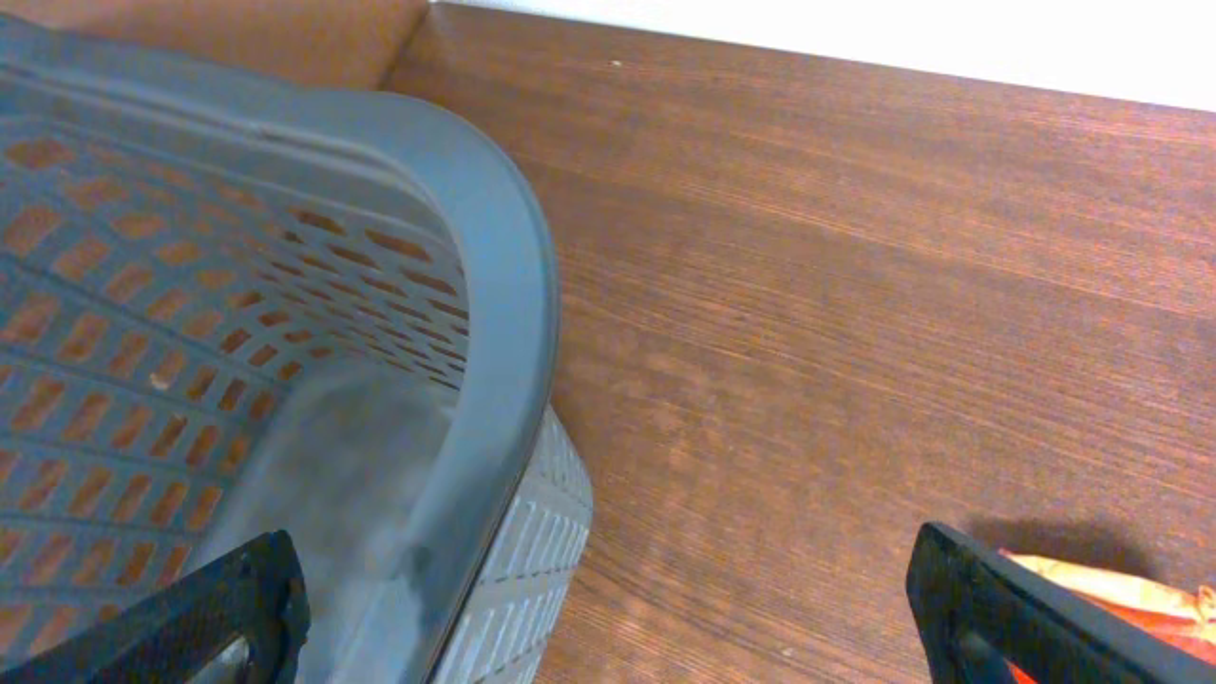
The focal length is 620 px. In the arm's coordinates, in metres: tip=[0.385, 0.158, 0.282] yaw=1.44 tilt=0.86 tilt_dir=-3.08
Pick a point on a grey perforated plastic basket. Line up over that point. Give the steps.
Grey perforated plastic basket: at (162, 278)
Where the gripper would land: (712, 587)
Offset right in the image ≈ -0.255 m
Offset up in the image ≈ 0.137 m
Image right, in the arm's axes = (cos(yaw), sin(yaw)) = (cos(1.44), sin(1.44)) = (0.130, 0.991)
Image up, in the arm's axes = (-sin(yaw), cos(yaw)) = (-0.991, 0.130)
Move = offset right · image right + offset up · image up = -0.255 · (0.130, 0.991) + 0.137 · (-0.991, 0.130) = (-0.169, -0.235) m
New position = tip + move = (0.385, 0.158) + (-0.169, -0.235) = (0.216, -0.077) m
Length of the move = √((-0.169)² + (-0.235)²) = 0.289 m
Lined up before moving (within 0.02 m)? 0.289 ≥ 0.02, so no
